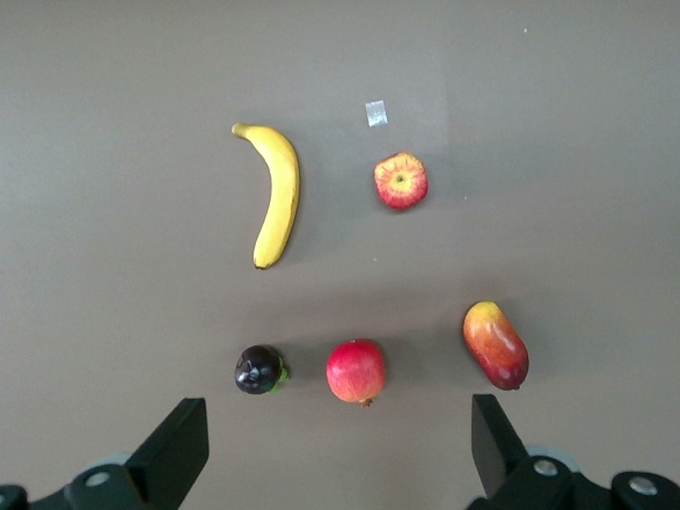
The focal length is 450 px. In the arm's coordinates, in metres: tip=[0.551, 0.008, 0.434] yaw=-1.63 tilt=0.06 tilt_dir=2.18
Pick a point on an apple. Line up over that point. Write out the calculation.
Apple: at (402, 182)
Spot straight below the gripper: (378, 242)
Gap right in the image ≈ 0.032 m
Gap up in the image ≈ 0.079 m
Image right, in the arm's axes = (cos(yaw), sin(yaw)) = (cos(-1.63), sin(-1.63)) = (-0.059, -0.998)
Image up, in the arm's axes = (-sin(yaw), cos(yaw)) = (0.998, -0.059)
Move = gap right × image right + gap up × image up = 0.032 × (-0.059, -0.998) + 0.079 × (0.998, -0.059) = (0.077, -0.037) m
New position = tip + move = (0.551, 0.008) + (0.077, -0.037) = (0.628, -0.029) m
Length of the move = √(0.077² + (-0.037)²) = 0.085 m
Lined up already (within 0.02 m)? 0.085 ≥ 0.02, so no
